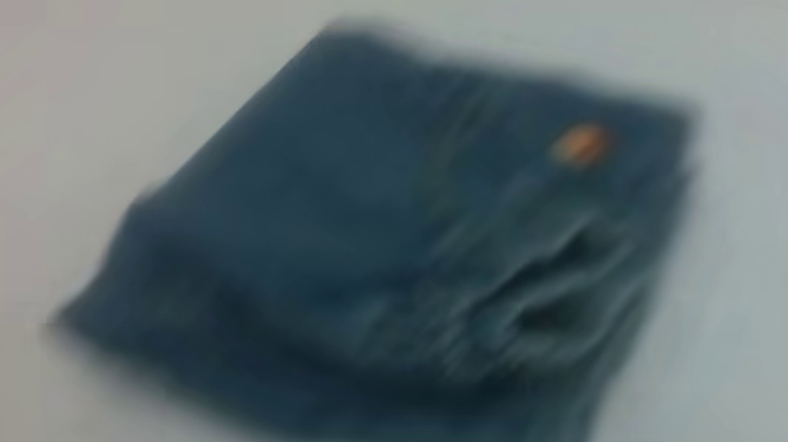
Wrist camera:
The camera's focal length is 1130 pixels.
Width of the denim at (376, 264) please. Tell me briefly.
I'd put it at 255 mm.
